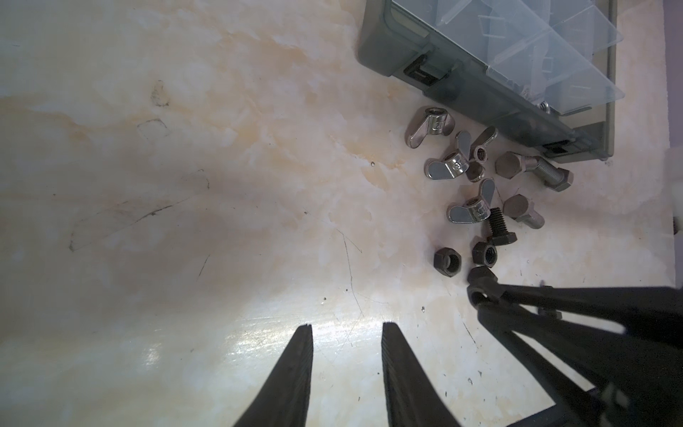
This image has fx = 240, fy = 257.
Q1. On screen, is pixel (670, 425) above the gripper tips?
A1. No.

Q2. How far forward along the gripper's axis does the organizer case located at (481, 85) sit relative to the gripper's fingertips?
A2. 13.9 cm along the approach axis.

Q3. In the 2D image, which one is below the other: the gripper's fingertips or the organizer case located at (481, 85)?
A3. The gripper's fingertips appear below the organizer case located at (481, 85) in the 2D image.

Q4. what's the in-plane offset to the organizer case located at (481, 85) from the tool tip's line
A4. Move the gripper 10.6 cm to the right and 8.3 cm up.

